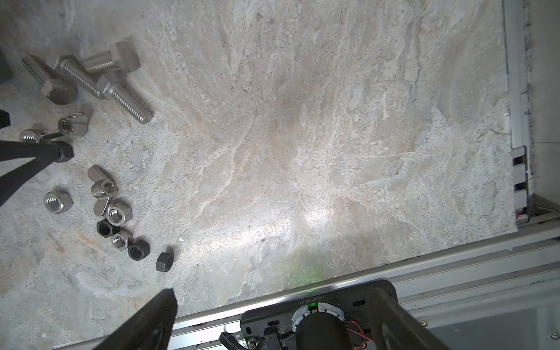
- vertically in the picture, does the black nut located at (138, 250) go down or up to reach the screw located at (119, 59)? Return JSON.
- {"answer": "up"}
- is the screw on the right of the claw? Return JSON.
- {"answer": false}
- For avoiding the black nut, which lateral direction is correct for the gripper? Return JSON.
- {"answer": "right"}
